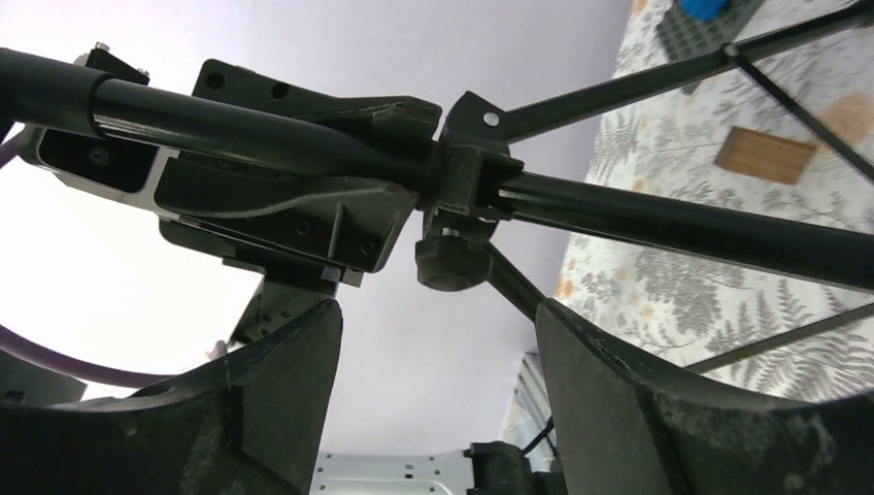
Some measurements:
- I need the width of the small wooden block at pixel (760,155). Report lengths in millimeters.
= 30
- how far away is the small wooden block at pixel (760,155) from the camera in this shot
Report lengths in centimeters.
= 31.1
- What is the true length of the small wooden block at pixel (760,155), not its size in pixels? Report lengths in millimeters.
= 64
